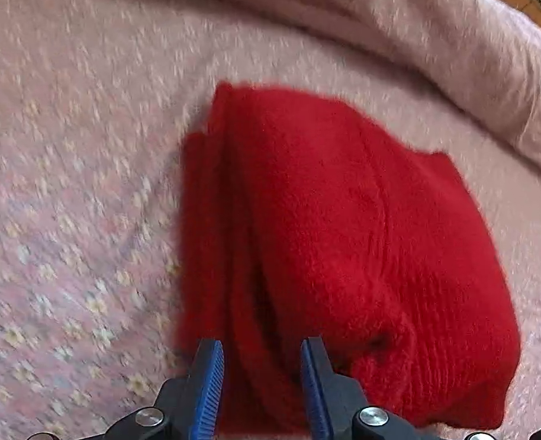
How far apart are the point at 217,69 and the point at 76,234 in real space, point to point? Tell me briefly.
Around 0.181 meters.
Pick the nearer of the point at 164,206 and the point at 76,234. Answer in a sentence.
Pretty sure it's the point at 76,234.
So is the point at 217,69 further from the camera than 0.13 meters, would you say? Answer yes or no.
Yes
